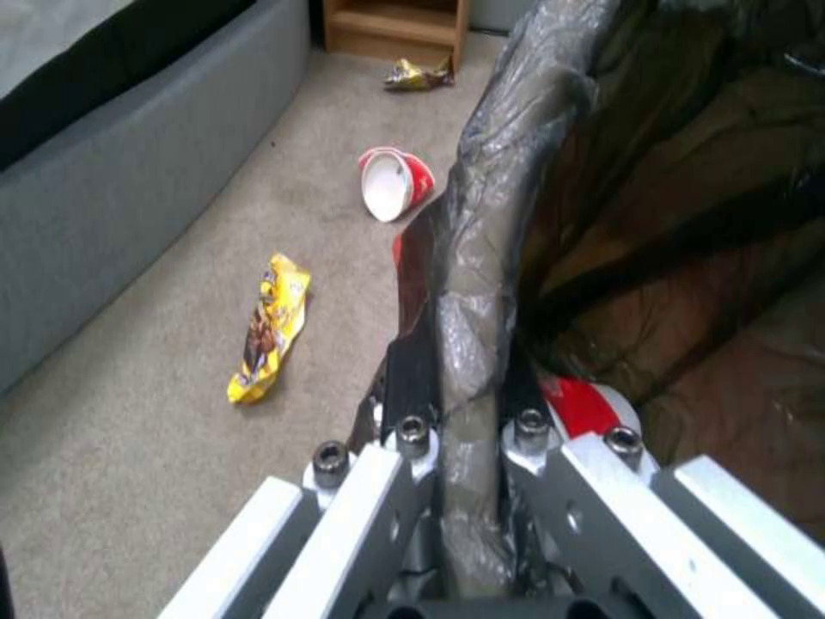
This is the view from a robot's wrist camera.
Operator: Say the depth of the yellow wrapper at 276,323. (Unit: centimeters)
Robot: 60.4 cm.
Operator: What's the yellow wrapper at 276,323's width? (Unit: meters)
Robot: 0.059 m.
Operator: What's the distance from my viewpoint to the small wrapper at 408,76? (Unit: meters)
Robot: 1.111 m.
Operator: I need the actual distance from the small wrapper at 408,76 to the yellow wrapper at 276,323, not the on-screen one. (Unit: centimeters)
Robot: 72.1 cm.
